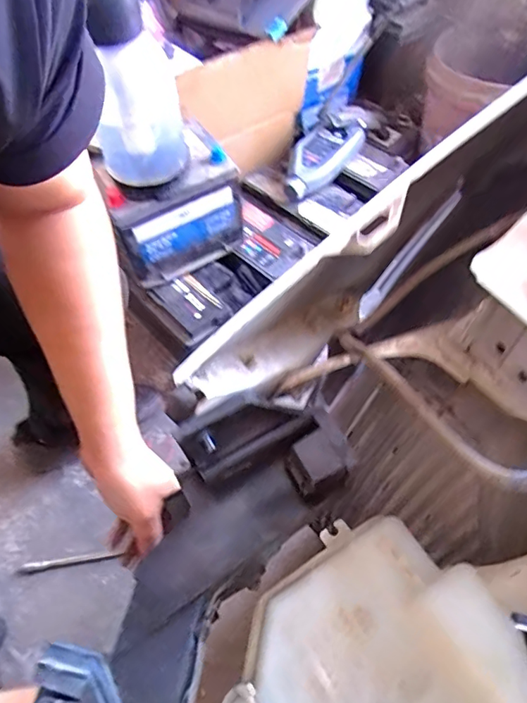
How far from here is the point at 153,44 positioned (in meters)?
0.699

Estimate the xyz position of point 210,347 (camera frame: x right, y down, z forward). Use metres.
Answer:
(-0.028, -0.002, 0.266)

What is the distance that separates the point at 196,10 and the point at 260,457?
105.7cm

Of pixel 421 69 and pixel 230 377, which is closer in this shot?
pixel 230 377

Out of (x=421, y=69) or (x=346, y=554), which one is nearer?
(x=346, y=554)

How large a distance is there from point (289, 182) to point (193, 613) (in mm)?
910

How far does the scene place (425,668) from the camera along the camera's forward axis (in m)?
0.274

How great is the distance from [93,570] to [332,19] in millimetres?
1168

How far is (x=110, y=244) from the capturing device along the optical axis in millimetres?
451

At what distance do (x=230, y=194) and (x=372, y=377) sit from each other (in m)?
0.570

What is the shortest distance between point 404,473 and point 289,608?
136 millimetres

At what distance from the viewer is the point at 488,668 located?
0.854ft

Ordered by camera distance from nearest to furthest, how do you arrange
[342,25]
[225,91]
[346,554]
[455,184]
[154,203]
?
[346,554] < [455,184] < [154,203] < [225,91] < [342,25]

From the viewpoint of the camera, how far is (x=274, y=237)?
983 mm

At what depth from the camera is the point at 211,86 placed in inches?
37.67

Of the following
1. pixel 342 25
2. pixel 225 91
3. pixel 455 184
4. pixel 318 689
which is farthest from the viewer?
pixel 342 25

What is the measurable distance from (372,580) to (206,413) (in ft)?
0.482

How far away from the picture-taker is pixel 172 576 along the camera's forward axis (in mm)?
295

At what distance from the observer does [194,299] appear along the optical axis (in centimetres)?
91.8

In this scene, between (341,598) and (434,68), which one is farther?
(434,68)

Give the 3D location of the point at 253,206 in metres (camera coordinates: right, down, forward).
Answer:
(-0.020, -0.297, 1.032)

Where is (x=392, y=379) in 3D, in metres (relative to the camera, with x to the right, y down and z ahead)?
(0.073, 0.016, 0.284)

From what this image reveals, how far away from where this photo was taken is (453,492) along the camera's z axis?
36.4 centimetres
